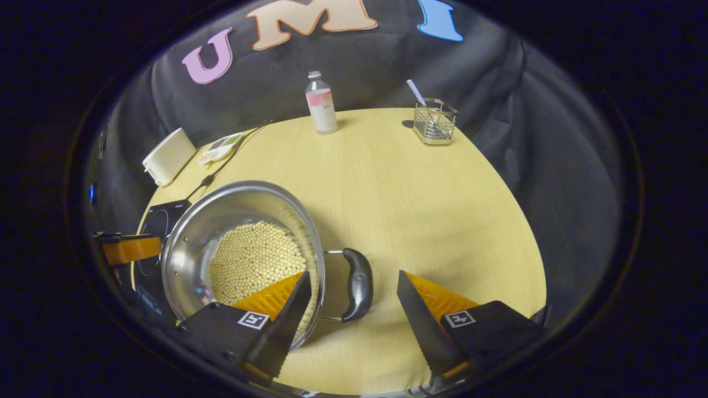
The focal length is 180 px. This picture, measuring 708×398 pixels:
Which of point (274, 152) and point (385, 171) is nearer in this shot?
point (385, 171)

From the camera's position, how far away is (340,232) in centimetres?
24.5

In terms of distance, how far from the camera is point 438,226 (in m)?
0.24

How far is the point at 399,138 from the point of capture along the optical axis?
38.9 cm

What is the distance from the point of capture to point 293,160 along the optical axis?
366 millimetres

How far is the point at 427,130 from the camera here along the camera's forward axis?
0.34m

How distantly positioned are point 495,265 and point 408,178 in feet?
0.73

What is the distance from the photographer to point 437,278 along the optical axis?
0.19 meters

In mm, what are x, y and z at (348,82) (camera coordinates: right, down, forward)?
(-19, -427, 427)

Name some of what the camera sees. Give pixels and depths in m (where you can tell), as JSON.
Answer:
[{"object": "cooktop", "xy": [157, 221]}, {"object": "pot", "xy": [232, 210], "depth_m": 0.226}]

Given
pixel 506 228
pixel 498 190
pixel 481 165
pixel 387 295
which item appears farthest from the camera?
pixel 481 165

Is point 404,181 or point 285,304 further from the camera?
point 404,181

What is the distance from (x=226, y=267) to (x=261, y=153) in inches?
13.15

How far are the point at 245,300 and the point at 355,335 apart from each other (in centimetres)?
14.2

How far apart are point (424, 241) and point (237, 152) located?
54.2cm

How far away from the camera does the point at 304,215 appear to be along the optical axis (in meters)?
0.17

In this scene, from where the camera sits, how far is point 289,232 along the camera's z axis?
0.23 m

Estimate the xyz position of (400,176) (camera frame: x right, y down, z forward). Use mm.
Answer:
(81, -56, 307)
